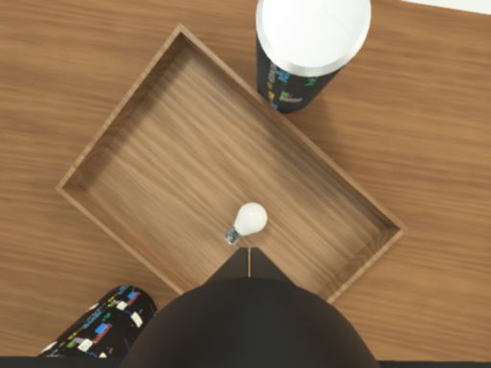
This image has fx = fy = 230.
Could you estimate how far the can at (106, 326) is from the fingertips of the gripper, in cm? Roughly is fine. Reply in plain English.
The can at (106, 326) lies roughly 19 cm from the fingertips.

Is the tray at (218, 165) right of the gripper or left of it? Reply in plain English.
Compared with the jaws, the tray at (218, 165) is off to the left.

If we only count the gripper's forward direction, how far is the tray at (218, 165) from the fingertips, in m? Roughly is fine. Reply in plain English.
Only counting the approach direction, the tray at (218, 165) is forward of the fingertip plane by 0.14 m.

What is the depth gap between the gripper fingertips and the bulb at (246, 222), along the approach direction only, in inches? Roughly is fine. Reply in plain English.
The bulb at (246, 222) lies ahead of the gripper tips, along the gripper axis, by 4 in.

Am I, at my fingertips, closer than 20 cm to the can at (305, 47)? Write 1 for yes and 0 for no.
1

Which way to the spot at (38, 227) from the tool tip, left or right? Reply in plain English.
To reach the spot at (38, 227), the hand has to go left.

